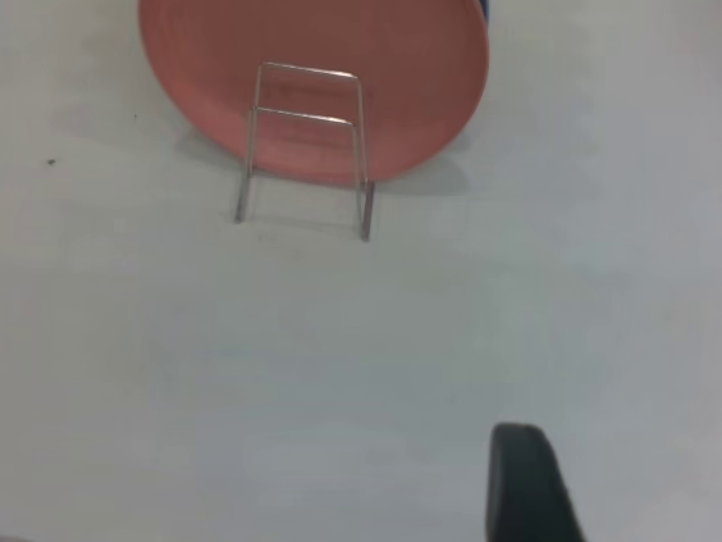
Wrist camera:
pixel of the rack	<309, 115>
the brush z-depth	not in frame
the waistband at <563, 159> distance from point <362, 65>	not in frame
